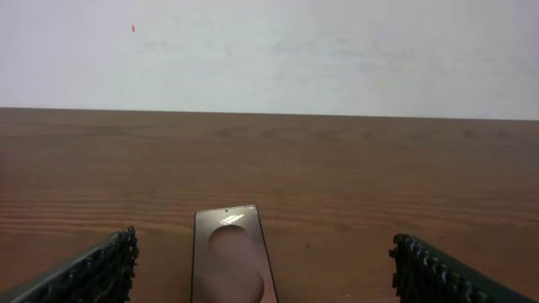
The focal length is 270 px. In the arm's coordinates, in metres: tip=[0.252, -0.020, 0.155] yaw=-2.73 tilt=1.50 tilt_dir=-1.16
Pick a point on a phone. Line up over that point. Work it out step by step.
Phone: at (232, 276)
Going straight down, the gripper lands: below the image
Offset right in the image ≈ -0.026 m
Offset up in the image ≈ 0.099 m
Image right, in the arm's axes = (cos(yaw), sin(yaw)) = (cos(-2.73), sin(-2.73)) = (-0.916, -0.400)
Image up, in the arm's axes = (-sin(yaw), cos(yaw)) = (0.400, -0.916)
Move = offset right × image right + offset up × image up = -0.026 × (-0.916, -0.400) + 0.099 × (0.400, -0.916) = (0.063, -0.080) m
Goal = tip + move = (0.252, -0.020) + (0.063, -0.080) = (0.315, -0.100) m
Length of the move = √(0.063² + (-0.080)²) = 0.102 m
Lined up before moving (within 0.02 m)? 0.102 ≥ 0.02, so no
